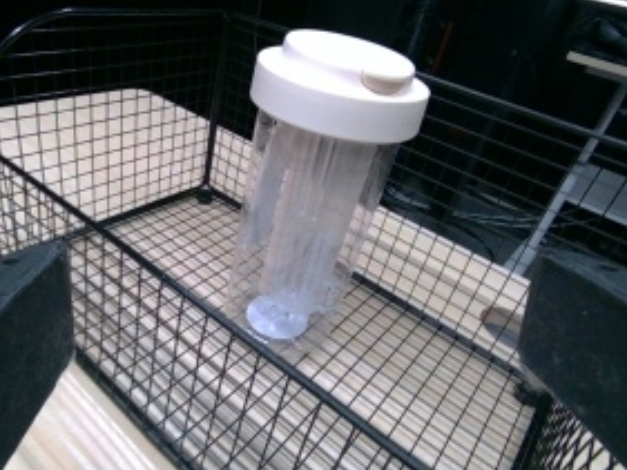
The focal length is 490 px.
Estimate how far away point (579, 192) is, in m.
1.658
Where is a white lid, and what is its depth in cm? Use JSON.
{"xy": [335, 85], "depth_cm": 20.5}
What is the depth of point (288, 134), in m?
0.226
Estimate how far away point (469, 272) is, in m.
0.424
